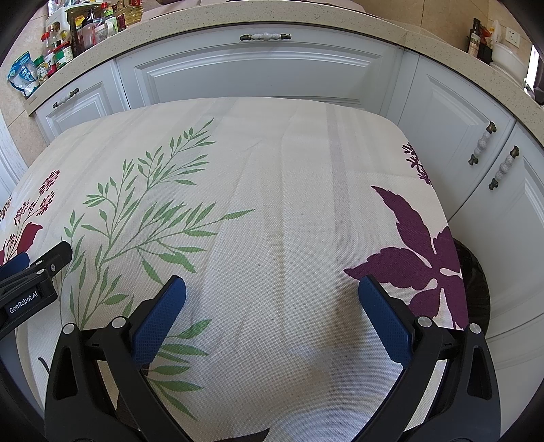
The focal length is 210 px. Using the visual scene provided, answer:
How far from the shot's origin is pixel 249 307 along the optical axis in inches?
4.07

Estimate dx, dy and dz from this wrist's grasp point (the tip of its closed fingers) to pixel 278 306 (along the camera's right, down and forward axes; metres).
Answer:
(0.001, 0.009, -0.025)

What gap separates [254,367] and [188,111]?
289mm

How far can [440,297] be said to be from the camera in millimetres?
99

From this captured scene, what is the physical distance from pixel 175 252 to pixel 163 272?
1.5 cm

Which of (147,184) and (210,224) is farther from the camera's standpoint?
(147,184)

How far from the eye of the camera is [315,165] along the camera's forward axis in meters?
0.17

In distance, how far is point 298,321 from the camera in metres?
0.10

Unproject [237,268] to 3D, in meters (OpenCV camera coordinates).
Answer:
(-0.020, 0.028, 0.116)

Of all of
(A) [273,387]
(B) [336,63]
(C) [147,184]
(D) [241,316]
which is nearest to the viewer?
(A) [273,387]

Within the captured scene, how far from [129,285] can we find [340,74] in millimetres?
627

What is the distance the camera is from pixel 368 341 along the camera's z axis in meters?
0.09

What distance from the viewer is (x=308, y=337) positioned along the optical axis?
0.308 ft

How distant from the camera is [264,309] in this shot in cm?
10.3

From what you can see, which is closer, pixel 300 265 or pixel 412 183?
pixel 300 265

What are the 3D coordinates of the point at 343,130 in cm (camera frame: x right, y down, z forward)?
(7.7, -9.8, 20.8)

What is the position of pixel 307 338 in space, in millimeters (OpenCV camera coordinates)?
(17, 61, 93)

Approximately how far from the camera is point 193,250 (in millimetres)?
122

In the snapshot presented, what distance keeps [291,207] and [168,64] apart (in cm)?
51.2

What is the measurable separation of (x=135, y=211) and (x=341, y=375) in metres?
0.18

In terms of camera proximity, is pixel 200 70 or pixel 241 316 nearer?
pixel 241 316

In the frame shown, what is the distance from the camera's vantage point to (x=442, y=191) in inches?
16.47

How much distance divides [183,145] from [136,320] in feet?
0.58

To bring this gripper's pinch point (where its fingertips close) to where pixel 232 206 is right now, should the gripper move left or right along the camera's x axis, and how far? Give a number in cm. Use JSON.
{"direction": "left", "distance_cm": 3.0}

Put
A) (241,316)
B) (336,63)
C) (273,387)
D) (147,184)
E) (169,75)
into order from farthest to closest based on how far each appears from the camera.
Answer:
(336,63), (169,75), (147,184), (241,316), (273,387)

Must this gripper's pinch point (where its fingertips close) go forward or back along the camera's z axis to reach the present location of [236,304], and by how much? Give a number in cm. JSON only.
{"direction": "back", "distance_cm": 2.5}

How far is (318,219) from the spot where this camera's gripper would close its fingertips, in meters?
0.05
